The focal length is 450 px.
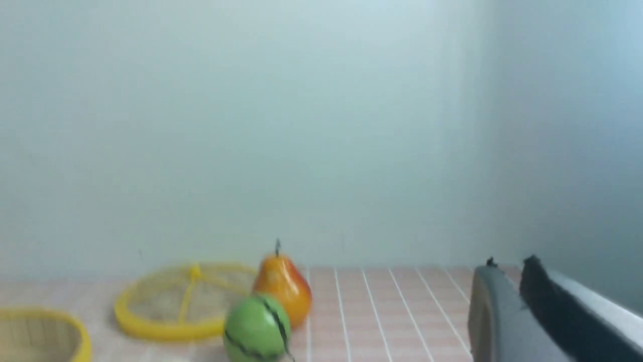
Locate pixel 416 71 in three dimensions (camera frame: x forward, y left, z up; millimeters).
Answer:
(710, -133, 184)

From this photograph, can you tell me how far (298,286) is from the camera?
0.601m

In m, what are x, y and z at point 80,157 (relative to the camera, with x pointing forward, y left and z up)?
(0.712, 0.390, 0.050)

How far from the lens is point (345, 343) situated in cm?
58.9

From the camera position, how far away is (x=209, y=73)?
691mm

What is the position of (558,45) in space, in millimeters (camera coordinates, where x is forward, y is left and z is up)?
(708, -351, 223)

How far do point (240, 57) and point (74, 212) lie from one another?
1.203ft

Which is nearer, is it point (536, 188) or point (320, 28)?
point (320, 28)

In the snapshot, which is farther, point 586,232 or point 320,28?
point 586,232

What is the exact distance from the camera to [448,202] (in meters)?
0.776

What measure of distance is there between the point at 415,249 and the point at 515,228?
0.580 ft

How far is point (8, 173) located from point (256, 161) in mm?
382

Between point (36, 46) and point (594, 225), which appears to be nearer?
point (36, 46)

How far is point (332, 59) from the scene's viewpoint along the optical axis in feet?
2.288

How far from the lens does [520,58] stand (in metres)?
0.712

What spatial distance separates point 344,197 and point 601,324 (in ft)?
2.233

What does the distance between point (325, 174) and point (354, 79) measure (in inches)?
6.23

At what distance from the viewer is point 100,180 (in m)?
0.725

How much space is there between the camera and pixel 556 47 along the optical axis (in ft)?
2.326

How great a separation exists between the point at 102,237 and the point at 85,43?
0.990 ft

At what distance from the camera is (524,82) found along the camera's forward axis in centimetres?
72.2
